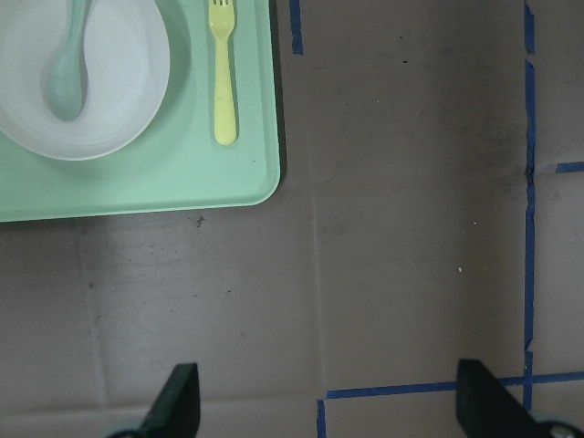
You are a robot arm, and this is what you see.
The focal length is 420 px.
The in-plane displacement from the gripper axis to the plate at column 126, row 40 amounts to 18 centimeters to the left and 21 centimeters up.
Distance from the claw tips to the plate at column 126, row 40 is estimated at 39 centimeters.
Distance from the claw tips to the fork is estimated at 37 centimeters.
